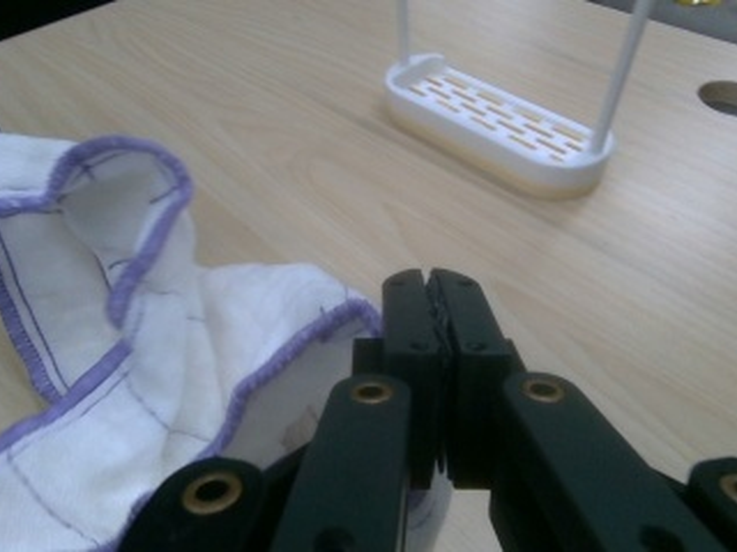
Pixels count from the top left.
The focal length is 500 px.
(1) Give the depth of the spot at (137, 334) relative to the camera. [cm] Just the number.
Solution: 21
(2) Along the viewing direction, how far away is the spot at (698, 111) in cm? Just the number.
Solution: 35
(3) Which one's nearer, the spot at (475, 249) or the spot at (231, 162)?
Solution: spot at (475, 249)
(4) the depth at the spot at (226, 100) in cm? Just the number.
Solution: 39
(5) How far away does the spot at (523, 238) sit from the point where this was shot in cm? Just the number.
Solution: 28
